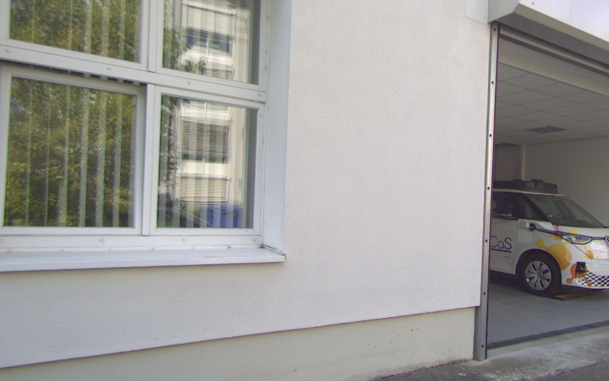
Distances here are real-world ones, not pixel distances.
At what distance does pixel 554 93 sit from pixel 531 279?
3117 millimetres

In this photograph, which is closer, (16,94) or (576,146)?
(16,94)

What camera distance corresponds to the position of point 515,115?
798 centimetres

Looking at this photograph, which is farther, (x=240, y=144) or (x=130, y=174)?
(x=240, y=144)

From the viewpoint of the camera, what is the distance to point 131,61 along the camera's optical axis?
10.0ft

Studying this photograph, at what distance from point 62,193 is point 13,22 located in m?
1.05

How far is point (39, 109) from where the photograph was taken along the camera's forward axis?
7.32m

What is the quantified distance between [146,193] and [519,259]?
22.5 feet

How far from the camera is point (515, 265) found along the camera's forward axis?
7.79 meters

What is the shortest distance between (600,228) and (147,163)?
7.61 metres

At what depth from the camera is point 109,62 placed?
3053mm

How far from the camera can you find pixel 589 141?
9120mm

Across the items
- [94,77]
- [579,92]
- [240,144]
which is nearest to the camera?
[94,77]

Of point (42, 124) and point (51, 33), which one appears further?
point (42, 124)

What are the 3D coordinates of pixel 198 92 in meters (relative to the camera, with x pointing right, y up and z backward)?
(-0.88, 0.78, -3.65)

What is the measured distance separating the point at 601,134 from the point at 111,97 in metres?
9.59

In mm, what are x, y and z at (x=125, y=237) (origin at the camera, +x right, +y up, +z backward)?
(-1244, -314, -3058)

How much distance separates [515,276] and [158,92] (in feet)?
24.9

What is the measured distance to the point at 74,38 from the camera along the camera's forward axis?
290 centimetres

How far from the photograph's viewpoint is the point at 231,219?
3456 mm

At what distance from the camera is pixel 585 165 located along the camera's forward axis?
9.14 m

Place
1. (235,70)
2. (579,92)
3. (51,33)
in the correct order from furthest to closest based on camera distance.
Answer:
1. (579,92)
2. (235,70)
3. (51,33)

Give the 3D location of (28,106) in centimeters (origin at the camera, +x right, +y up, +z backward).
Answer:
(-448, 131, -727)
